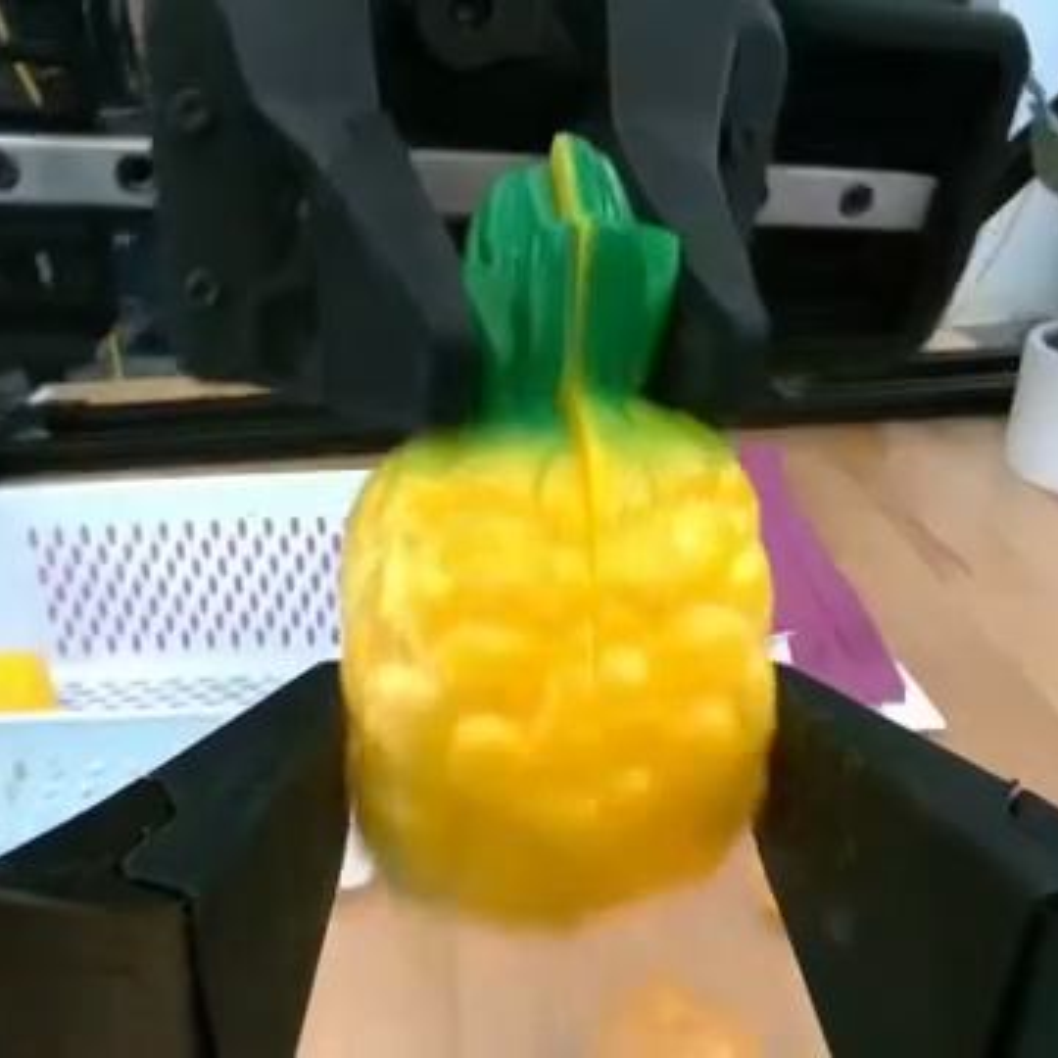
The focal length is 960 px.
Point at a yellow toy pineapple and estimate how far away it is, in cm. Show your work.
Pixel: (553, 577)
Opposite edges: (556, 142), (556, 924)
Size in the image = 924 - 142 = 782 px
Real size: about 7.4 cm
Depth = focal length * real size / size in the image = 960 * 7.4 / 782 = 9.1 cm
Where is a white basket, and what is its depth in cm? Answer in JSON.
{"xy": [160, 583], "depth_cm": 40.5}
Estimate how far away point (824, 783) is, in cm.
8.5
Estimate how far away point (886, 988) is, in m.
0.076
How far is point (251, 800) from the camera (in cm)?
7.2
